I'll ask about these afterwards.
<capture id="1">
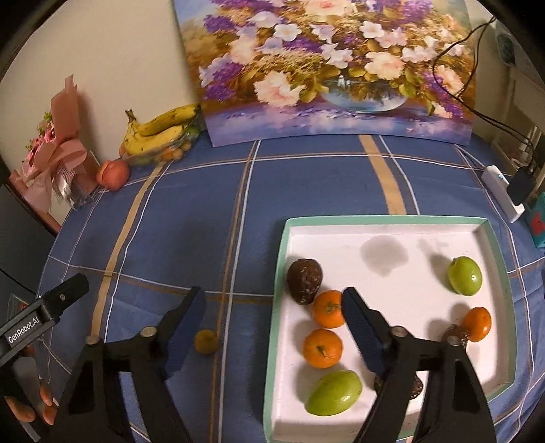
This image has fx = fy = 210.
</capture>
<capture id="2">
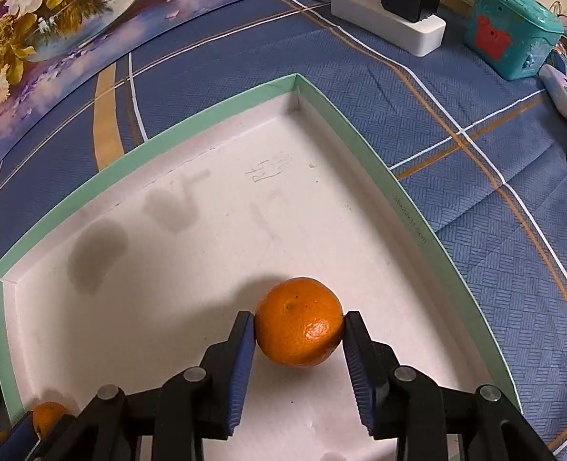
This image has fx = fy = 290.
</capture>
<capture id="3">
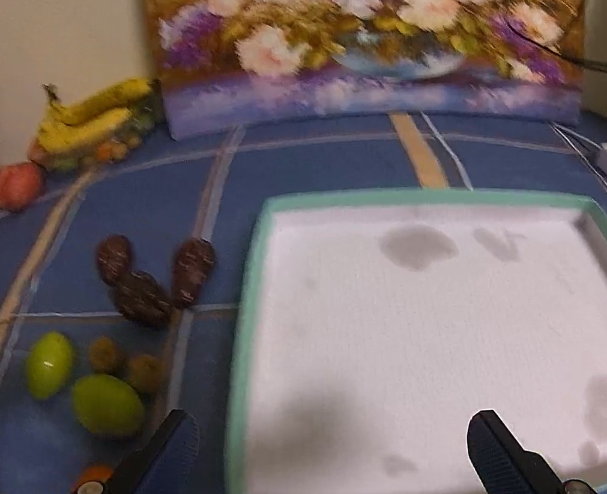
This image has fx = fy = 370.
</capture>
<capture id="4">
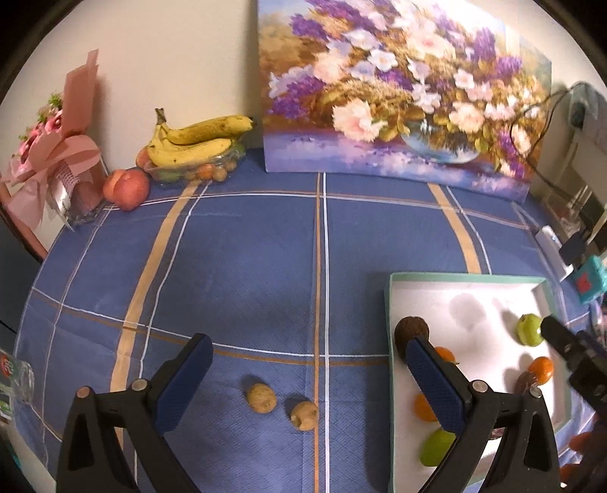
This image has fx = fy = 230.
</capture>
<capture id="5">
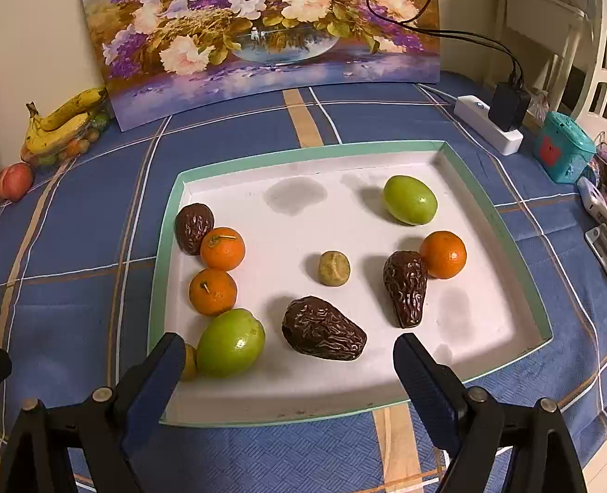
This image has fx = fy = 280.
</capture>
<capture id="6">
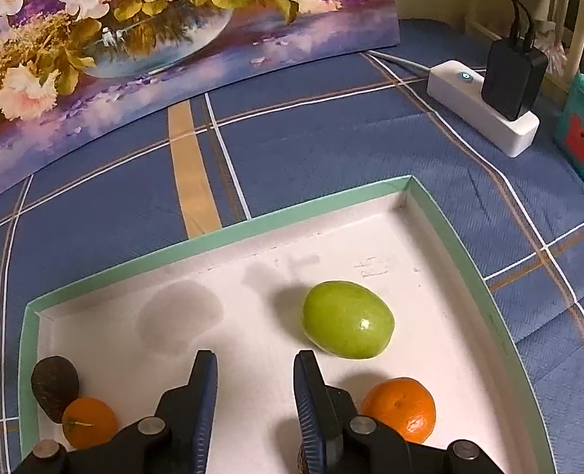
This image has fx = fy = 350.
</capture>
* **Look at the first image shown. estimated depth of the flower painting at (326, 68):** 26cm
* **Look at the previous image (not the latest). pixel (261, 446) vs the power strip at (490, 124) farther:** the power strip at (490, 124)
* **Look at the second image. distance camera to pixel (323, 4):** 26cm
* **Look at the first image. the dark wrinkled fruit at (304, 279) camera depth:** 19cm
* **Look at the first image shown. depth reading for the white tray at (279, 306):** 19cm
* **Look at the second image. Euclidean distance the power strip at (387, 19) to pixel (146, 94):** 22cm
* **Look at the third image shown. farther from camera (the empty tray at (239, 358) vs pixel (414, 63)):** pixel (414, 63)
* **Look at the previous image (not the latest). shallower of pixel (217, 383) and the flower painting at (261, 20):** pixel (217, 383)
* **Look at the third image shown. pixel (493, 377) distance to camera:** 19cm
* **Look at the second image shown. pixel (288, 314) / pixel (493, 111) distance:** 22cm
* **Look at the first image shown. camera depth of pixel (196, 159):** 38cm
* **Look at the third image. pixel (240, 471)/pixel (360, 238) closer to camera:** pixel (240, 471)
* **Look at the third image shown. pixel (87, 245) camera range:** 34cm
